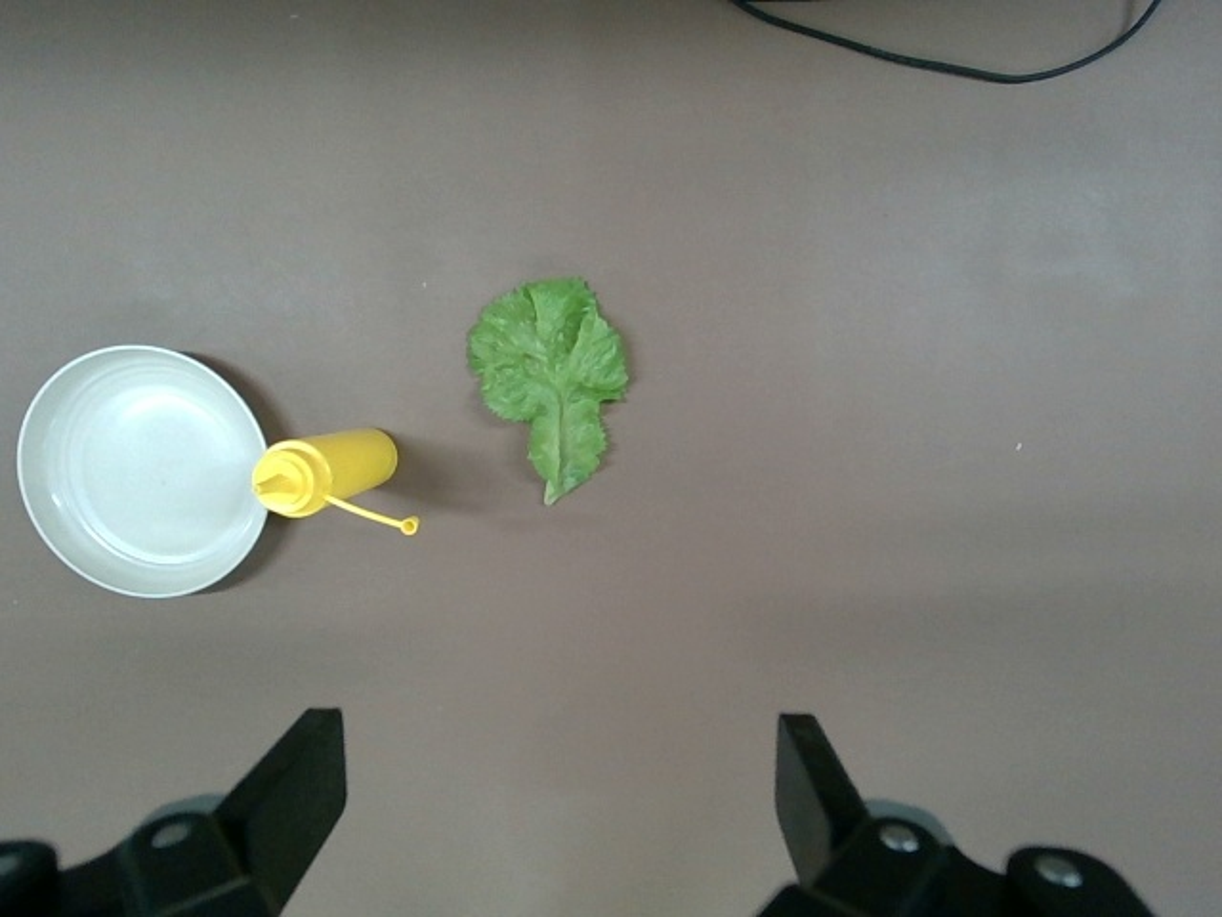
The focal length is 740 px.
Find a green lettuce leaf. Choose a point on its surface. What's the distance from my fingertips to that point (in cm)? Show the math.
Where the fingertips would meet: at (567, 730), depth ~ 16.4 cm
Green lettuce leaf: at (545, 354), depth ~ 56.4 cm
Forward = object depth - fingertip depth = 56.4 - 16.4 = 40.0 cm
Right of the fingertips ~ -4.3 cm
Down from the fingertips ~ -14.1 cm
Straight-line distance = sqrt(forward**2 + right**2 + down**2) = sqrt(40.0**2 + (-4.3)**2 + (-14.1)**2) = 42.6 cm
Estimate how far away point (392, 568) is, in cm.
60.2
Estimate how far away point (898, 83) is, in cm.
54.7
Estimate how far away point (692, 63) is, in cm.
54.8
